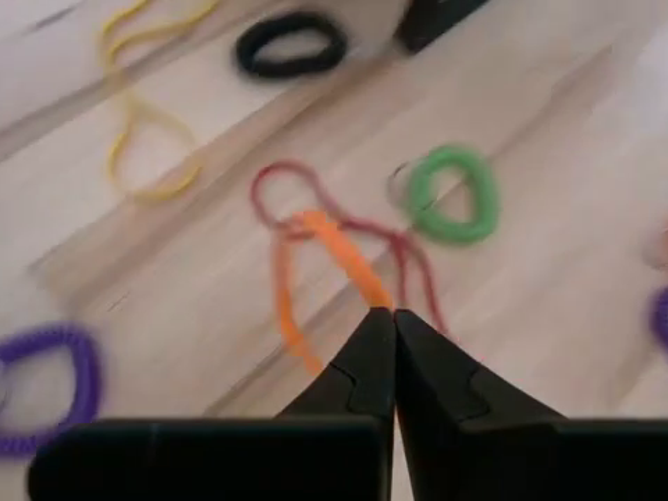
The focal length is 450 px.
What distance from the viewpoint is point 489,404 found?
0.198ft

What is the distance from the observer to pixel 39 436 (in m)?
0.169

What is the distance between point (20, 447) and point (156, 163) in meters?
0.122

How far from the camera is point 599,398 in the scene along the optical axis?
8.63 inches

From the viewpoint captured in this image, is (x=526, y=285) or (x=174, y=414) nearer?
(x=174, y=414)

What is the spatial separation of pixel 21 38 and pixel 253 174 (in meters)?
0.119

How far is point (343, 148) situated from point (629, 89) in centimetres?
19.5

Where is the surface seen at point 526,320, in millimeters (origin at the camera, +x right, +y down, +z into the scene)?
(97, 35, 222)

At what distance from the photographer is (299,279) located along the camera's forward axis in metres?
0.204

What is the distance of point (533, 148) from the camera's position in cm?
24.9

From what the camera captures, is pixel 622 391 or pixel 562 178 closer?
pixel 622 391

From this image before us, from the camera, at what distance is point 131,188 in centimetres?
20.0

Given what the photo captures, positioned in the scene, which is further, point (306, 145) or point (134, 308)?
point (306, 145)

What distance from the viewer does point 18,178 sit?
0.629 feet

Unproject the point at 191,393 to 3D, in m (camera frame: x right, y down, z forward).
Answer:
(-0.058, 0.058, 0.184)

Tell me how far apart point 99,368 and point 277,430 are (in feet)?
0.569

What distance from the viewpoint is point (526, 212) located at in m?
0.237
